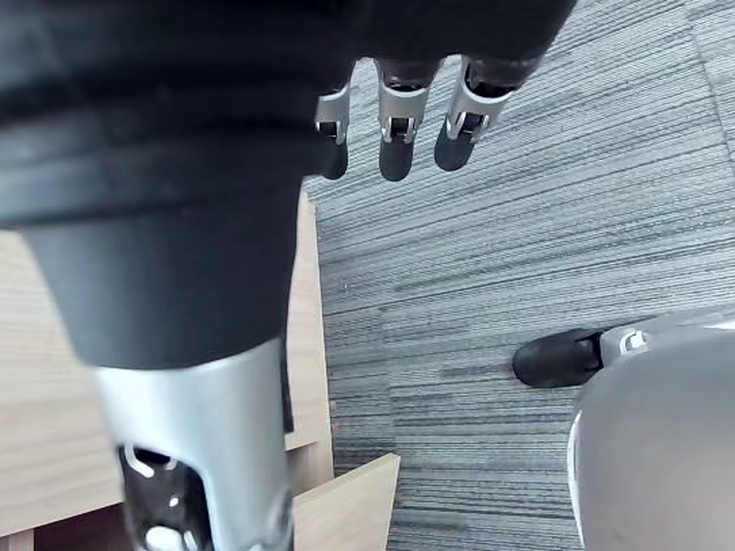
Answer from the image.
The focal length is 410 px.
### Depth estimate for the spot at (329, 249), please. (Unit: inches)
30.4

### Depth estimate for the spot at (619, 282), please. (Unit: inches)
21.8

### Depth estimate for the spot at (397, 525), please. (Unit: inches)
24.7

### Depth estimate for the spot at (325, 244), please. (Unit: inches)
30.7

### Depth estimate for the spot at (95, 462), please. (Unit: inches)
13.2

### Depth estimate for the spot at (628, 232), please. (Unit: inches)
22.0

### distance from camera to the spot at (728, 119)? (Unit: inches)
20.8

